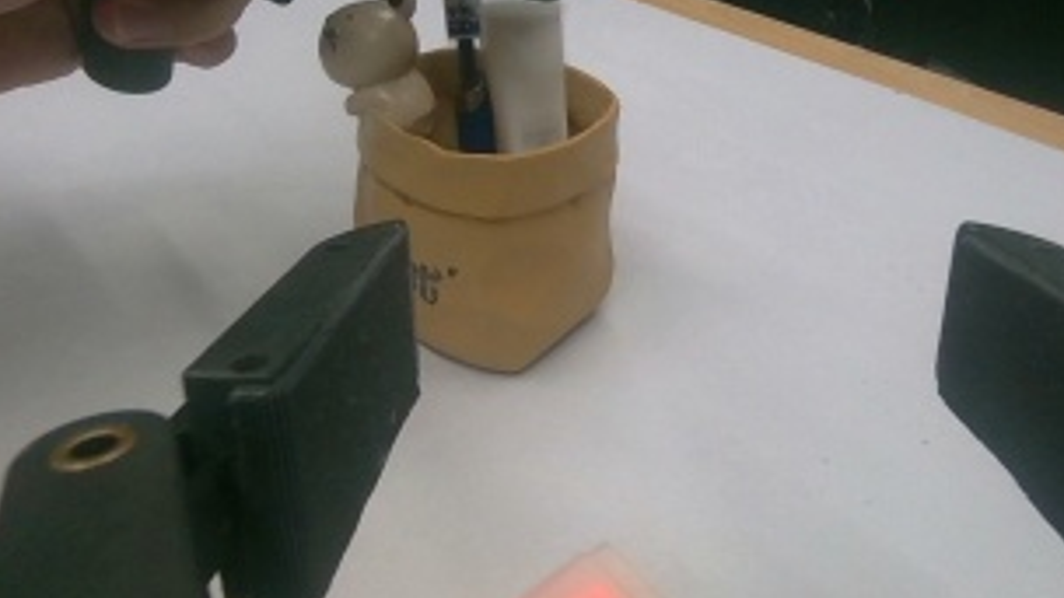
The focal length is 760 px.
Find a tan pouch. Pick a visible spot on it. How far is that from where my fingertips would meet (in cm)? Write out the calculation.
Where the fingertips would meet: at (656, 278), depth ~ 11.2 cm
Tan pouch: at (505, 211), depth ~ 20.1 cm
Forward = object depth - fingertip depth = 20.1 - 11.2 = 8.9 cm
Right of the fingertips ~ -3.3 cm
Down from the fingertips ~ -1.1 cm
Straight-line distance = sqrt(forward**2 + right**2 + down**2) = sqrt(8.9**2 + (-3.3)**2 + (-1.1)**2) = 9.6 cm
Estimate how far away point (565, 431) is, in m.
0.219
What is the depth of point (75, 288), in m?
0.259
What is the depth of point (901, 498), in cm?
20.5
